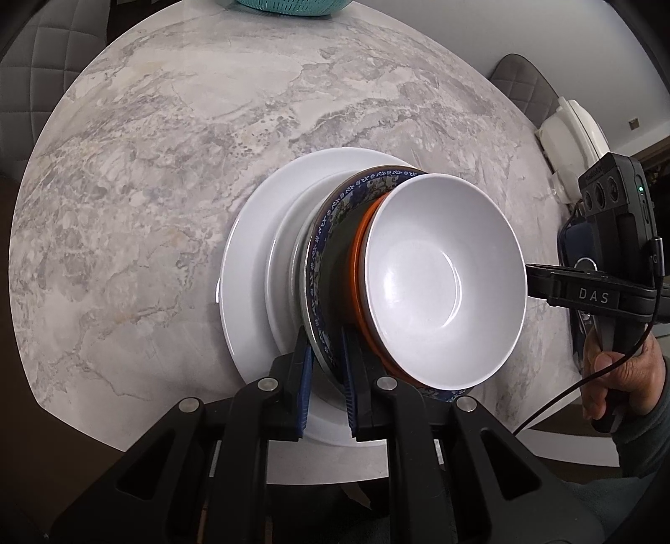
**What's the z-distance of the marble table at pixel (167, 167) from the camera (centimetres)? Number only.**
15.7

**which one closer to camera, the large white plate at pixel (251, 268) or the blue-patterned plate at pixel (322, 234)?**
blue-patterned plate

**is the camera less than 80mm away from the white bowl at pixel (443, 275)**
Nope.

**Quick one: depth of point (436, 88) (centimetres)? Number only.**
31.2

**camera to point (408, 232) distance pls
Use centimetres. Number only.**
14.2

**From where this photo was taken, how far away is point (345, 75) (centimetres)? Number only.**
24.2

